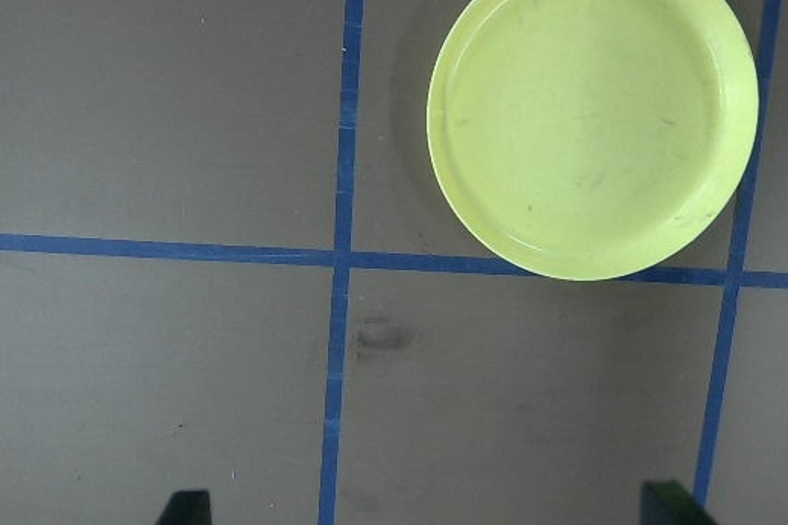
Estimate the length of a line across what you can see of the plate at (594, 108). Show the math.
Real size: about 18.6 cm
Edges: (427, 110), (758, 110)
Size in pixels = 758 - 427 = 331 px
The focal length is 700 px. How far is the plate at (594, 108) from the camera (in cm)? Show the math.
Depth = focal length * real size / size in pixels = 700 * 18.6 / 331 = 39.3 cm
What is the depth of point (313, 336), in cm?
42.3
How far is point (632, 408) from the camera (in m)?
0.438
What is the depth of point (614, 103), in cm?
40.1
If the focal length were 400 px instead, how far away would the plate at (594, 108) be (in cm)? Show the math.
Depth = focal length * real size / size in pixels = 400 * 18.6 / 331 = 22.5 cm
